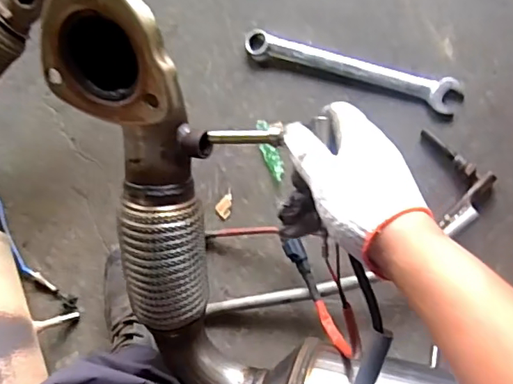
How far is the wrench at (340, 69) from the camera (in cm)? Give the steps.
Opposite edges: (244, 39), (460, 102)
Real size across the view ≈ 28.3 cm
Apparent size = √((460 − 244)² + (102 − 39)²) = 225 px
Focal length ≈ 530 px
Depth = focal length × real size / apparent size = 530 × 28.3 / 225 = 66.7 cm
